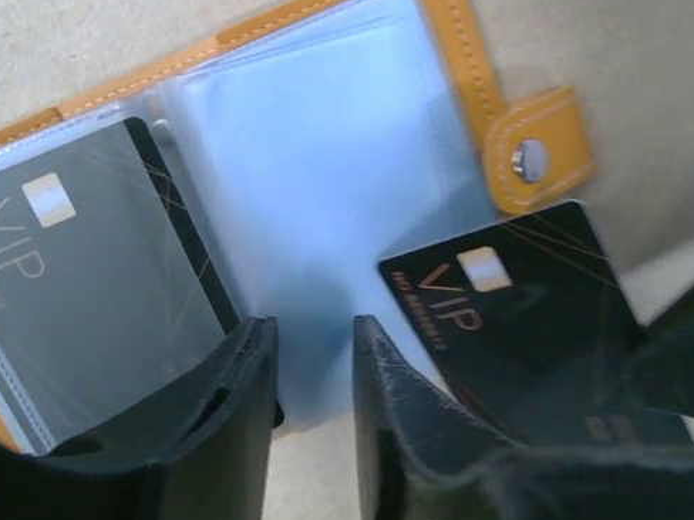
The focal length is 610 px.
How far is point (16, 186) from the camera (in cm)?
13.9
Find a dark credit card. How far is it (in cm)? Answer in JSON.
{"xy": [509, 296], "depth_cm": 14.4}
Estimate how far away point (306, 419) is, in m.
0.168
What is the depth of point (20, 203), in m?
0.140
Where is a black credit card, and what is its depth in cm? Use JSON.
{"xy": [90, 291], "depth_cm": 14.5}
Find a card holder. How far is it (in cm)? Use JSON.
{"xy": [292, 142], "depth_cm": 14.7}
